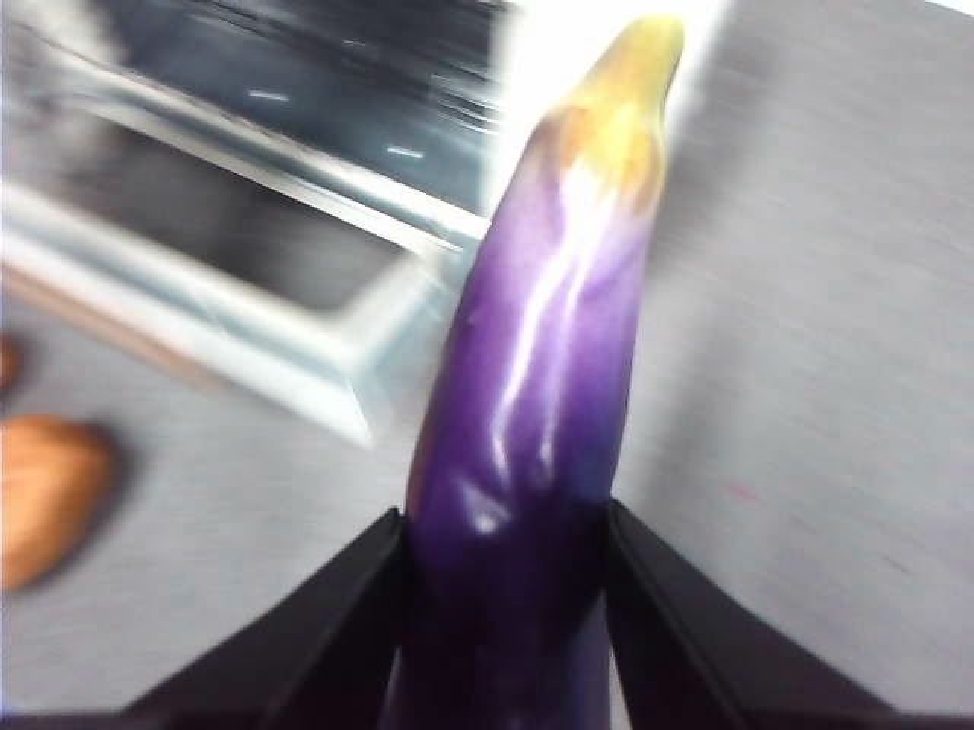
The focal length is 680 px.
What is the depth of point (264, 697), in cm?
6.8
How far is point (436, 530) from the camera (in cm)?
9.9
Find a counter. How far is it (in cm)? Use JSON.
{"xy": [807, 379], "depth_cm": 43.2}
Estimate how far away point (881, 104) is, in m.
0.559
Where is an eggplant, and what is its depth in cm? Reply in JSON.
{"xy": [525, 440], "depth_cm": 9.8}
